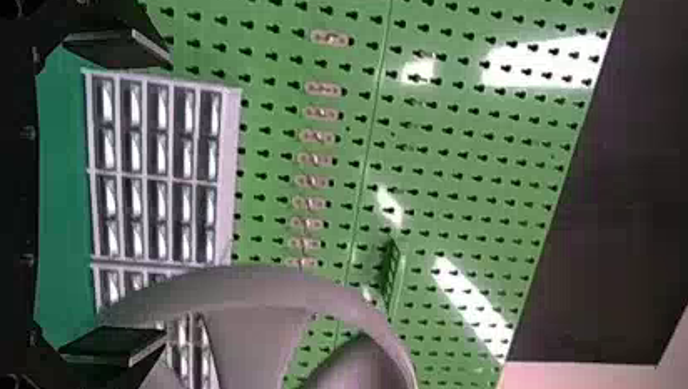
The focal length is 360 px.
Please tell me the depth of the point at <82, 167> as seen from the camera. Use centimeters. Approximately 58.1 centimeters
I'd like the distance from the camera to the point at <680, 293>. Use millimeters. Approximately 1113 millimeters
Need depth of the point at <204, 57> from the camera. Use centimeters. Approximately 70.4 centimeters
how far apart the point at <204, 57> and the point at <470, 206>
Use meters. Approximately 0.668 meters
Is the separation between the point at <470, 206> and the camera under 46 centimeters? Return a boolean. False
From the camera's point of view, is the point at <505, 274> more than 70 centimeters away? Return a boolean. True
